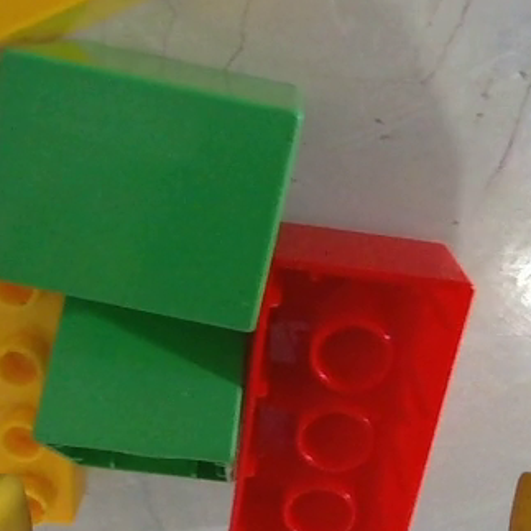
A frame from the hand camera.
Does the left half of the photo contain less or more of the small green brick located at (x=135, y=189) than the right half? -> more
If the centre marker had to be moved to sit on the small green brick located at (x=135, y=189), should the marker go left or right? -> left
